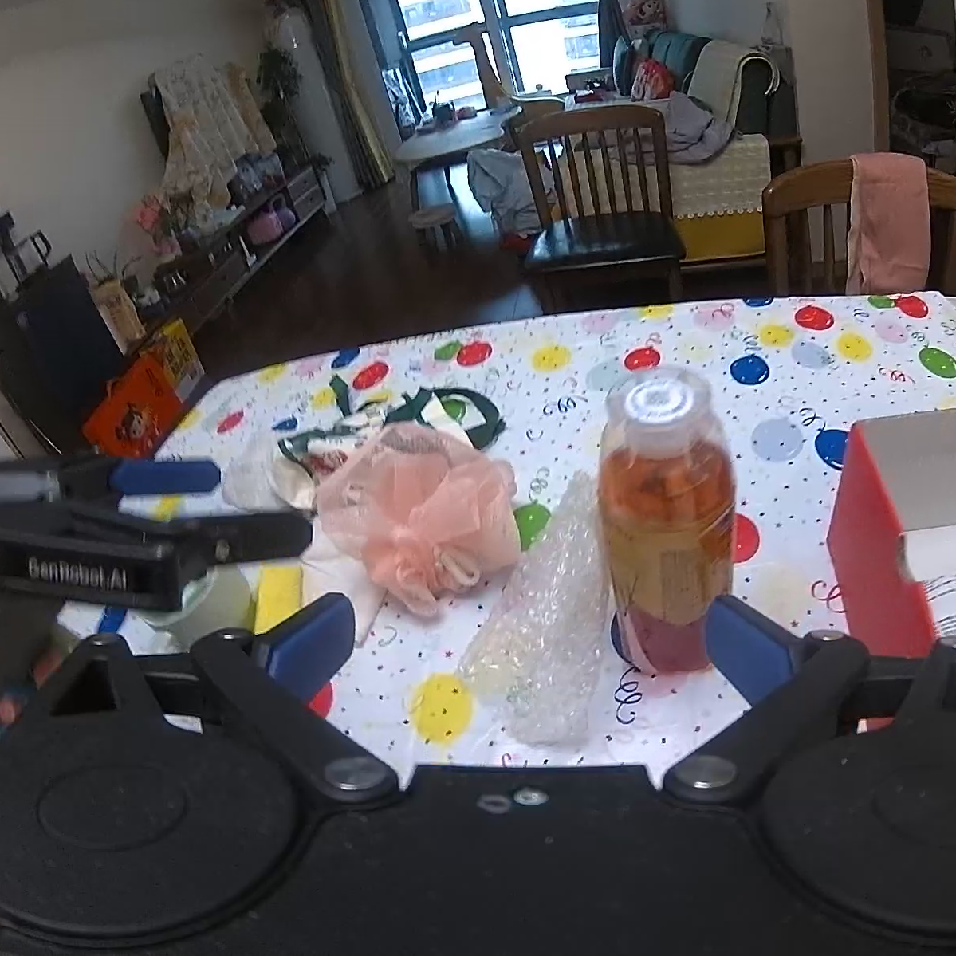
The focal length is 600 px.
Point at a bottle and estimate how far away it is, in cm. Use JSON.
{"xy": [666, 482], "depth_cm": 24.9}
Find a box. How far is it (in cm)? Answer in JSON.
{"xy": [924, 489], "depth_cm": 34.2}
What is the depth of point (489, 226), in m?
3.148
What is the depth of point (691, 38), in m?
2.403
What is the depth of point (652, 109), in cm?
154.3
